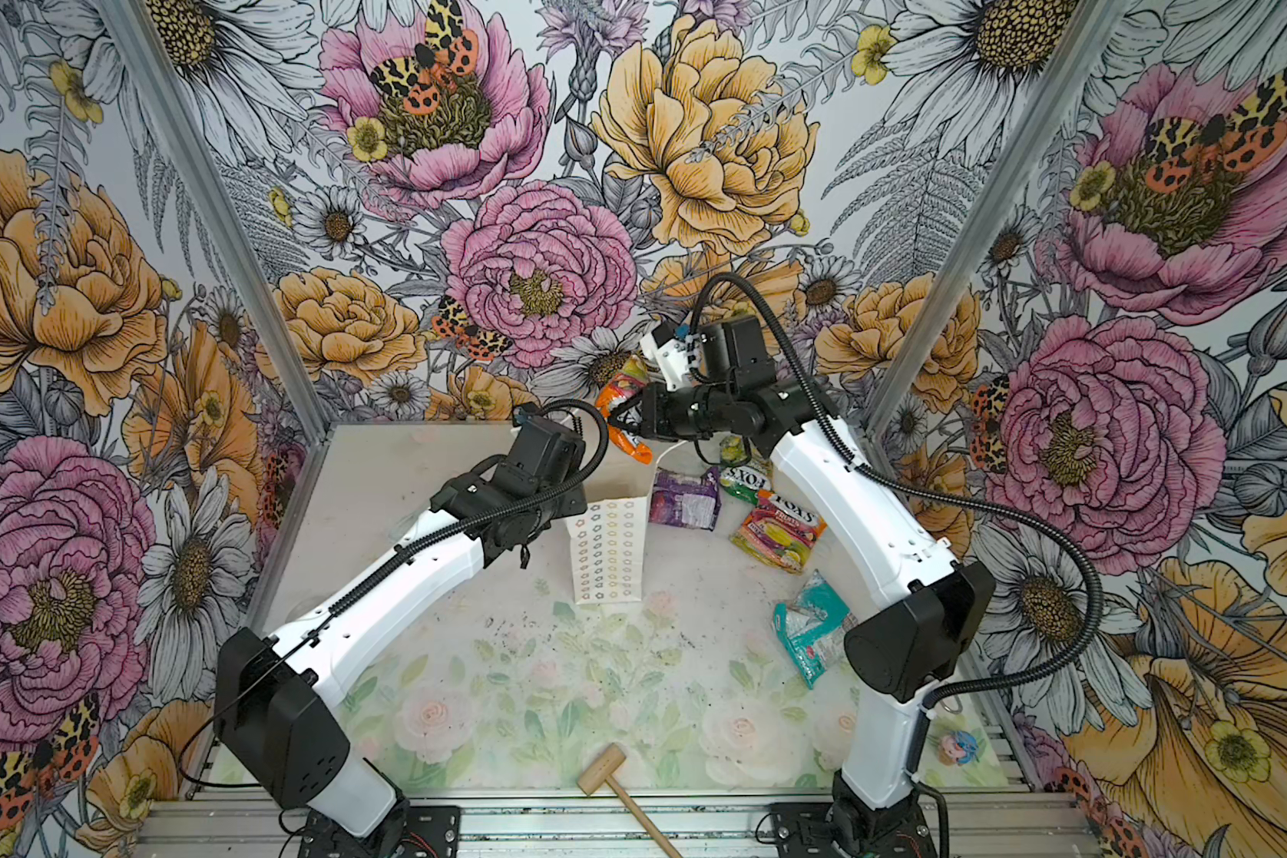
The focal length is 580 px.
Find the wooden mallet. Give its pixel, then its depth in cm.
(603, 767), 79.3 cm
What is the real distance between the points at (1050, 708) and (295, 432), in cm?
136.7
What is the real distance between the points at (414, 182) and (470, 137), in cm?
11.4
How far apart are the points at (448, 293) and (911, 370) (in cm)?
89.8
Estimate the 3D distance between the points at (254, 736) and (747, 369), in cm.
56.3
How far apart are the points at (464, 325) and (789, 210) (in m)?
0.59
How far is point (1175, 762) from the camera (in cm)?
66.0
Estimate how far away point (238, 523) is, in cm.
98.7
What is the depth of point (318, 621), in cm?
45.5
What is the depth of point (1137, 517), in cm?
70.1
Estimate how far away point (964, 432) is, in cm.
100.5
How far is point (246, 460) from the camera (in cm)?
101.0
